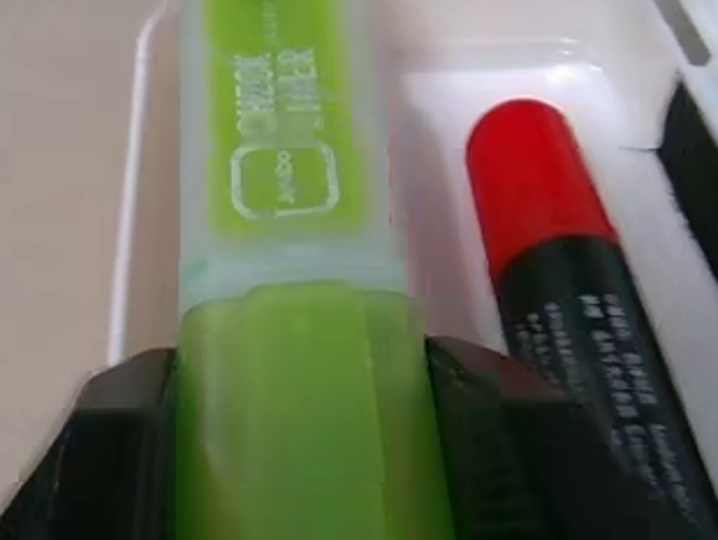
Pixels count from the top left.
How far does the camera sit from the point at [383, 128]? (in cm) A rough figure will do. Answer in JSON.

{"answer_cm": 12}

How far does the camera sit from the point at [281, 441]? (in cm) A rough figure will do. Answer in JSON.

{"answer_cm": 9}

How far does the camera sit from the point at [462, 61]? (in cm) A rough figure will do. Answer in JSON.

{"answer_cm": 18}

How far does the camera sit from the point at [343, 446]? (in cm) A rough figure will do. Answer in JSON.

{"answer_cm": 9}

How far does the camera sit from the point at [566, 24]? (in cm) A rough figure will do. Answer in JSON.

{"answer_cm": 17}

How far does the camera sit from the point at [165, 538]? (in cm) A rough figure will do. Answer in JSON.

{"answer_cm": 7}

